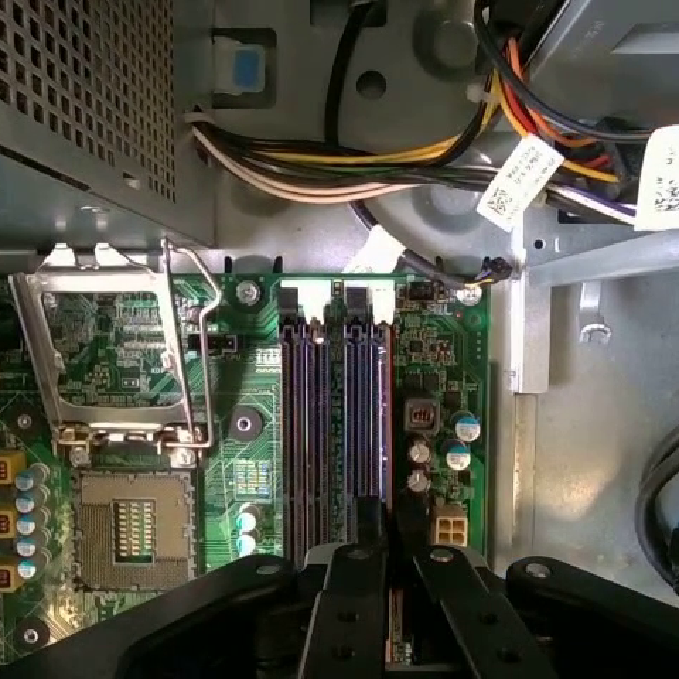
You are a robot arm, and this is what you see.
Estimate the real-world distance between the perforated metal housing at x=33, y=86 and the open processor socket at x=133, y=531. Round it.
6 in.

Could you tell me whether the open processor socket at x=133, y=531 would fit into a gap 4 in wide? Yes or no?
Yes.

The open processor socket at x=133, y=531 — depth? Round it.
7 in.

